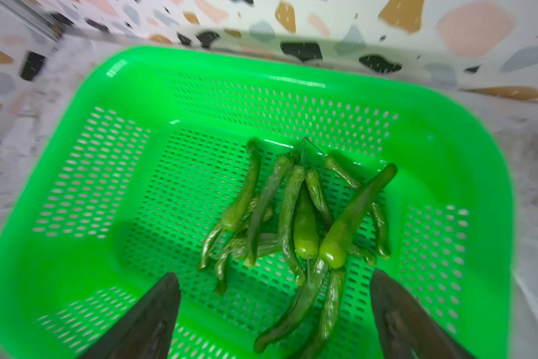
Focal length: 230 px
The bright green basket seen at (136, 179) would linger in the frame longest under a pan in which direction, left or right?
left
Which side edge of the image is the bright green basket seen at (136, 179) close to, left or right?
left
